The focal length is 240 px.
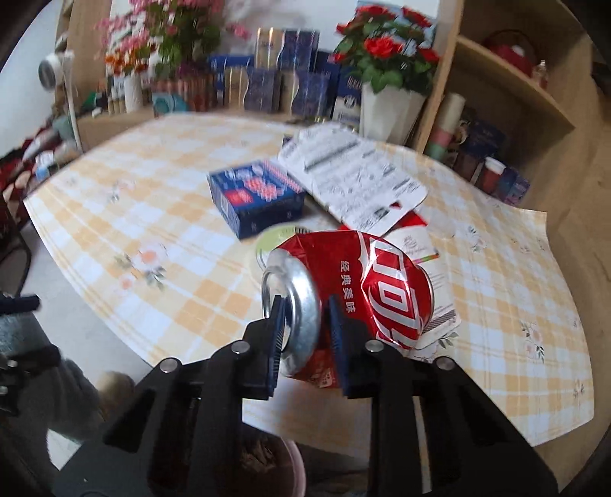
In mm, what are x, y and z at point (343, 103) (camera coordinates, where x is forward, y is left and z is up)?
(712, -131, 497)

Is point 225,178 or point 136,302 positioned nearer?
point 136,302

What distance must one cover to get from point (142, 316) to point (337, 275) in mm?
160

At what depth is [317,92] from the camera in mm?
669

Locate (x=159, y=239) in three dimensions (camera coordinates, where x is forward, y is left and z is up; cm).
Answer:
(21.7, 15.7, 0.7)

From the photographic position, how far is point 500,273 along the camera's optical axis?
0.259 m

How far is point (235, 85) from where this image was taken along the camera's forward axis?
26.92 inches

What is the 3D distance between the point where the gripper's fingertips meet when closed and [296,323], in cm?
2.4

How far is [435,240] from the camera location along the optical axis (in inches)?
11.23

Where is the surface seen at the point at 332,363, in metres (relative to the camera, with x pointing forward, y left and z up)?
(0.107, -0.013, -0.059)

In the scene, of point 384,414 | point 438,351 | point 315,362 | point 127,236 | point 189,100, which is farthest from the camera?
point 189,100

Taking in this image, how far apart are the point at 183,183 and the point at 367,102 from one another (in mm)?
471

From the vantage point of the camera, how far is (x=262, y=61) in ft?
2.066

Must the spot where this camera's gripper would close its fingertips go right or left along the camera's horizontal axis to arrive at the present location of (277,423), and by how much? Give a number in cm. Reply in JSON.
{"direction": "left", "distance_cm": 2.0}

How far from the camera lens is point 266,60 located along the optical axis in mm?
625

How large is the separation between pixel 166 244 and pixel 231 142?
0.961 feet

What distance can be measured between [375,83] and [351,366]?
1.654ft

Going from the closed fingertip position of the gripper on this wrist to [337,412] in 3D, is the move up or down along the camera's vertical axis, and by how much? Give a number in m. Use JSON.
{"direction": "down", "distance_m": 0.077}

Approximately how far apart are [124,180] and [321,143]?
315 mm

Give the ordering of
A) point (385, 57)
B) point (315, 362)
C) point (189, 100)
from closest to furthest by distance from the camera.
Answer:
1. point (315, 362)
2. point (385, 57)
3. point (189, 100)

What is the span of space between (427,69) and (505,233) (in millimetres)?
402

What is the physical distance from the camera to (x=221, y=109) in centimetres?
74.5

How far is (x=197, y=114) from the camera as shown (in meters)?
0.575

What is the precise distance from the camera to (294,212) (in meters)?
0.253

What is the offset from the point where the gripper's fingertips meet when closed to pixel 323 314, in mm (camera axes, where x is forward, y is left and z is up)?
(-20, -7, 4)

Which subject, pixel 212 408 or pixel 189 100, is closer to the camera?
pixel 212 408

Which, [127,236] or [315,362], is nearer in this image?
[315,362]
